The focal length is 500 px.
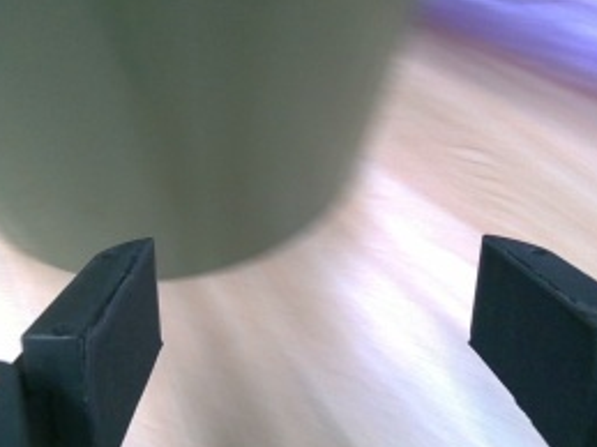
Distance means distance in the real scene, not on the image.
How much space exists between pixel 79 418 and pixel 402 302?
116 mm

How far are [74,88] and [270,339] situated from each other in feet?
0.29

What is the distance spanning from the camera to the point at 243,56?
4.77 inches

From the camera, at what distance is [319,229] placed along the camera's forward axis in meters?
0.18

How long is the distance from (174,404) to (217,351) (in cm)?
2.0

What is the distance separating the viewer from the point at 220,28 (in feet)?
0.38

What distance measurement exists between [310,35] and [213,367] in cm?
9.5

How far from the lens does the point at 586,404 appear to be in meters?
0.07

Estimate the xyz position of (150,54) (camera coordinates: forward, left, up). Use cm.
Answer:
(11.3, 3.4, 3.9)

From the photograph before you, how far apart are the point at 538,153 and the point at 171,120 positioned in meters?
0.16

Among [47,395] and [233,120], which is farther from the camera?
[233,120]

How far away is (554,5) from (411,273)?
214 mm

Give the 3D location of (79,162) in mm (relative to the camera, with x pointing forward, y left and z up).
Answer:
(131, 59, 16)

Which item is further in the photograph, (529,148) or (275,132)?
(529,148)

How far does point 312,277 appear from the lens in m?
0.17

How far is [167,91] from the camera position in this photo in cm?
12.0

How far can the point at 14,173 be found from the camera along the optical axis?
0.13 metres

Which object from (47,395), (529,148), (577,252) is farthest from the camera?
(529,148)

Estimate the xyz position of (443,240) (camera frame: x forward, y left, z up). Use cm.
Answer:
(18.2, -5.1, -0.6)

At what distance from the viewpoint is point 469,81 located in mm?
242

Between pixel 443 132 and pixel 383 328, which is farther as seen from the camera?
pixel 443 132

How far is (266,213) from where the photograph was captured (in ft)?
0.53

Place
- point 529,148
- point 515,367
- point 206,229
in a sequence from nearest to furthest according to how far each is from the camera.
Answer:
point 515,367 < point 206,229 < point 529,148
